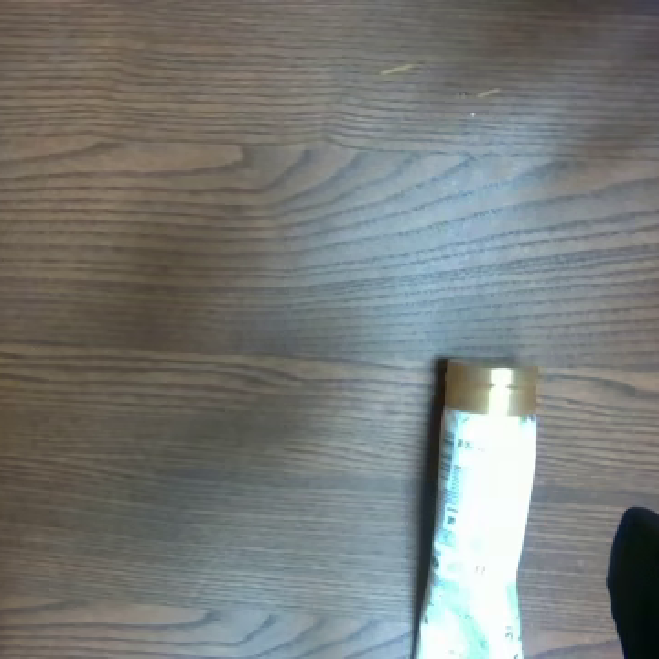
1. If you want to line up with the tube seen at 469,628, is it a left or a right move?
right
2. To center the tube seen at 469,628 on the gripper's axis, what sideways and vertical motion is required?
101 mm right, 217 mm down
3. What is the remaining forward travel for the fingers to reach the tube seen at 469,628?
149 mm
